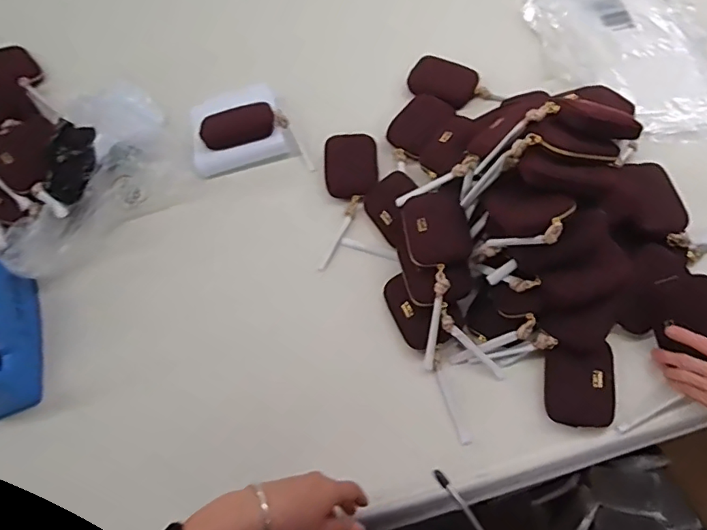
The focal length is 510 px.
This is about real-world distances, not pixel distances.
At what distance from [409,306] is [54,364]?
0.494 m

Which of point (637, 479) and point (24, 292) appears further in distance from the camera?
point (637, 479)

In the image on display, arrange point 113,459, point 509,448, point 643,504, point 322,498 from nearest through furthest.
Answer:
1. point 322,498
2. point 509,448
3. point 113,459
4. point 643,504

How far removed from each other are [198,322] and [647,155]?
724mm

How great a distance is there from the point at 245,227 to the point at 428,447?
1.424 ft

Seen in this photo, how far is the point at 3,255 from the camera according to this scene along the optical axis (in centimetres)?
78.4

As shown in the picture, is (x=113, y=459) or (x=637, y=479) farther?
(x=637, y=479)

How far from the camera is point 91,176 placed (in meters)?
0.833

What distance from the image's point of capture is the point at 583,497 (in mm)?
993

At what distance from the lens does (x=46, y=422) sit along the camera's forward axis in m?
0.722

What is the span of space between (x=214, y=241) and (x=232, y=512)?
1.471 ft

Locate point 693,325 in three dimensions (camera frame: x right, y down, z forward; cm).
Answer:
(42.5, 7.6, 60.0)

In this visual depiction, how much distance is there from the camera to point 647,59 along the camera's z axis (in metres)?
0.815

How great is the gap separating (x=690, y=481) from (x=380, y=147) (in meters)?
0.904

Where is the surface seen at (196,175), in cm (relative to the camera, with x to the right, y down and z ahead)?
(-25.0, -14.4, 86.8)

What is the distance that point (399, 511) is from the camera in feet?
1.958

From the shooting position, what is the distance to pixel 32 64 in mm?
1070

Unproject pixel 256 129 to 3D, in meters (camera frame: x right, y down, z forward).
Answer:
(-0.154, -0.219, 0.861)

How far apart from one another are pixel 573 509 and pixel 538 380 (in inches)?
21.42

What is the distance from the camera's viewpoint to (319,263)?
766mm

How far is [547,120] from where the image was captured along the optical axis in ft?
1.945

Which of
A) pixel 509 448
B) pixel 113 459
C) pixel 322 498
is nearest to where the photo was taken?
pixel 322 498

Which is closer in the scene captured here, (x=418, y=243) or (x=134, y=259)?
(x=418, y=243)
